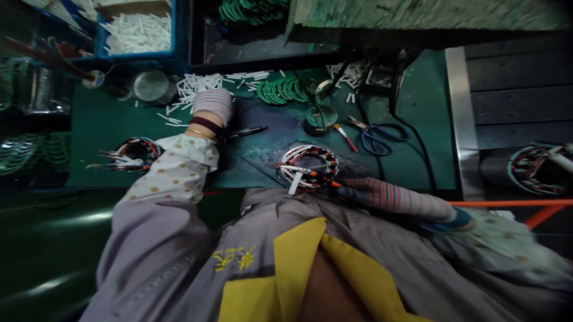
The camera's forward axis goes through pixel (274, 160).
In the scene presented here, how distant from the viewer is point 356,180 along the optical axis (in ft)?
0.838

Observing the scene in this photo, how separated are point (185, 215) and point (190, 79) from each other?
0.444m

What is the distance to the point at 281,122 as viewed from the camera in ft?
1.184

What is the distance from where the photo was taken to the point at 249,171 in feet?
1.172

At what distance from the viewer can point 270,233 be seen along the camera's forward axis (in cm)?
19.7

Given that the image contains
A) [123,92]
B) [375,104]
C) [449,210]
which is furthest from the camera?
[123,92]

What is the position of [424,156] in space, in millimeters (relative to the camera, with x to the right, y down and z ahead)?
(344, -13, 325)

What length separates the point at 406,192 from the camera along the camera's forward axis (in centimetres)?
22.2

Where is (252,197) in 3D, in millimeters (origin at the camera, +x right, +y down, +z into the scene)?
(-73, 164, 479)

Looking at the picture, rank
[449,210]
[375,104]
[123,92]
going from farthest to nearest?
1. [123,92]
2. [375,104]
3. [449,210]

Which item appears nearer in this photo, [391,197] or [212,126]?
[391,197]

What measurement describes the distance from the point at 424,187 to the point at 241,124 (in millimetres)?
480

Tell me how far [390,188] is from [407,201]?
30mm

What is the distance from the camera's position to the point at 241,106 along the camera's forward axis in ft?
1.224

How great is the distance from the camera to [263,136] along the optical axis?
0.365 meters

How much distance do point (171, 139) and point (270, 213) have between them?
0.242m

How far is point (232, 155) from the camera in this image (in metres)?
0.372

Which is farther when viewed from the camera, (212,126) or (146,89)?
(146,89)

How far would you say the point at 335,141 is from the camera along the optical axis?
34.2cm

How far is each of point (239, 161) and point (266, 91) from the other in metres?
0.240

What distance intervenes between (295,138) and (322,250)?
0.284 metres

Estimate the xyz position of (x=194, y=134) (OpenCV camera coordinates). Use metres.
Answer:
(-0.148, -0.066, 0.263)
